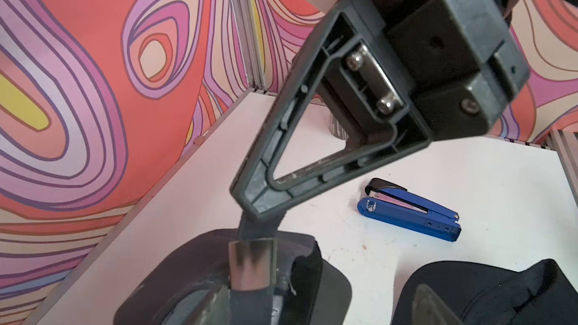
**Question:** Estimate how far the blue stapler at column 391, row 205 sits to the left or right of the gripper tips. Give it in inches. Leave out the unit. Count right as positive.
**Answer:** 4.6

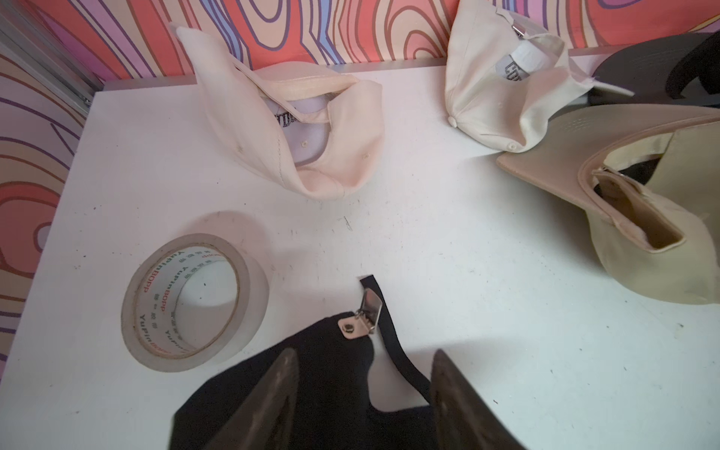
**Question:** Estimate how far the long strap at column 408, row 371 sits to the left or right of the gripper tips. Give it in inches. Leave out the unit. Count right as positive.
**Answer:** 1.6

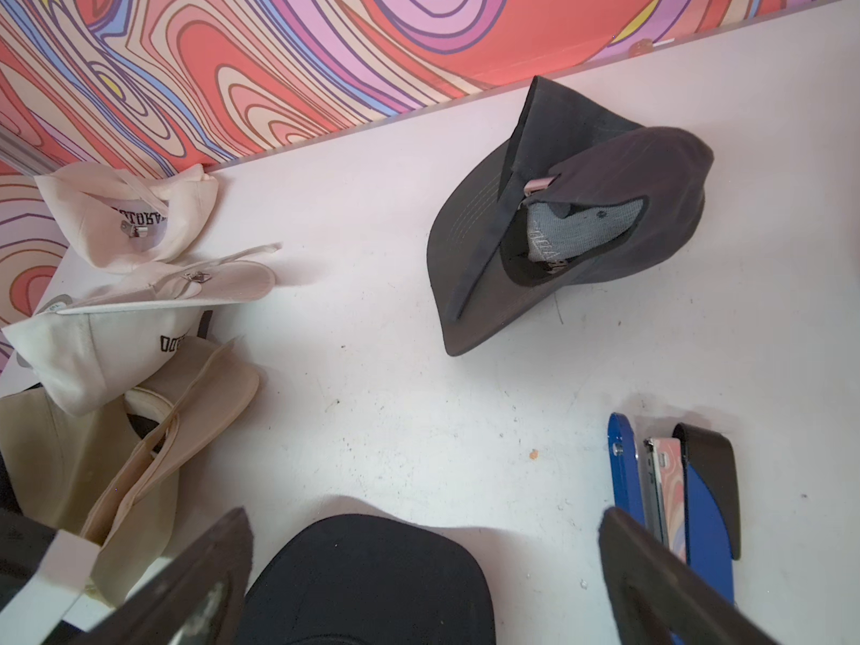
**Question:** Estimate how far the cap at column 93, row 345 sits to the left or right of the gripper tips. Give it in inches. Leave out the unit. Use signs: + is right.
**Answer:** -11.3

